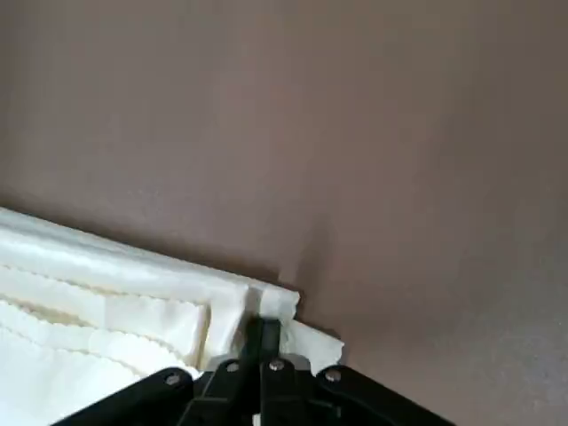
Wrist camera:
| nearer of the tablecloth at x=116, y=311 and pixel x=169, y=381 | pixel x=169, y=381 |
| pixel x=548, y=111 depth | 0.13 m |
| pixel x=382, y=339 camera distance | 0.15 m |
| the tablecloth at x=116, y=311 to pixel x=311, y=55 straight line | 0.14 m |
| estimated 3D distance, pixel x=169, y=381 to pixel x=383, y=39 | 0.14 m |
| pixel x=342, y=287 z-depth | 0.15 m |
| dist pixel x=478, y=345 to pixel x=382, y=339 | 0.04 m |
